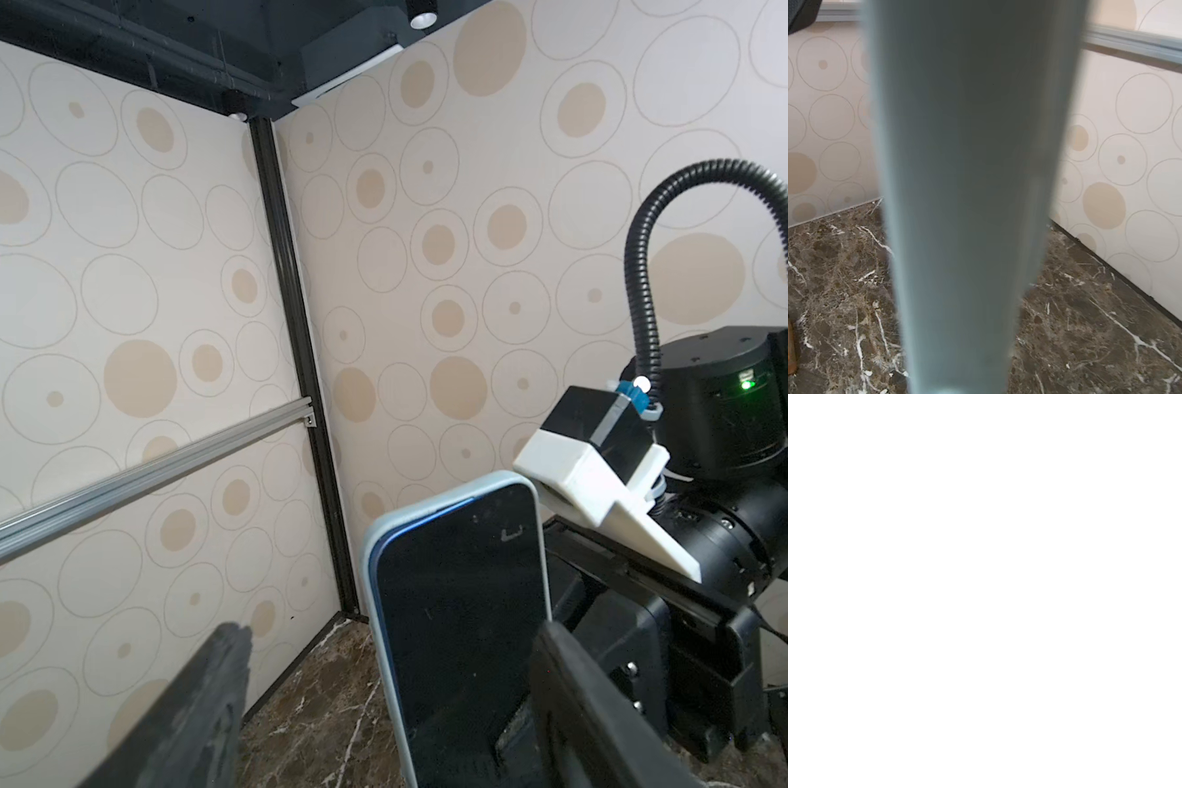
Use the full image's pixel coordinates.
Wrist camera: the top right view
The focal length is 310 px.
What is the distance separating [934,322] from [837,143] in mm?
793

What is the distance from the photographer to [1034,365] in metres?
0.51

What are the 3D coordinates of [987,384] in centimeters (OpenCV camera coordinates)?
(0.0, 2.3, 4.0)

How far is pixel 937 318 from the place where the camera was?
1.36 inches

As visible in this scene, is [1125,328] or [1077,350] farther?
[1125,328]

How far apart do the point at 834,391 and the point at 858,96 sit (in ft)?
1.89

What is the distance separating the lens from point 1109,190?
0.71 m

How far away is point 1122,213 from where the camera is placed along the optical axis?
700 millimetres

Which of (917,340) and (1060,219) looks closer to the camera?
(917,340)

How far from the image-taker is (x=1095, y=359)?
53.7 cm

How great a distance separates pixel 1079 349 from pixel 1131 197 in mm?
314

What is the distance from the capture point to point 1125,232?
707 mm

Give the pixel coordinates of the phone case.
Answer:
[969, 163]

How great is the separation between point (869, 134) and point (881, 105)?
2.660ft

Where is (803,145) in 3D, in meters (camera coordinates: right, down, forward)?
(-0.428, -0.112, 0.679)

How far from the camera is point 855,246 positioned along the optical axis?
2.181 feet

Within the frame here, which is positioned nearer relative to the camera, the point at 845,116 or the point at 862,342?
the point at 862,342

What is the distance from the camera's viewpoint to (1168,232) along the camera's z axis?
0.64 metres
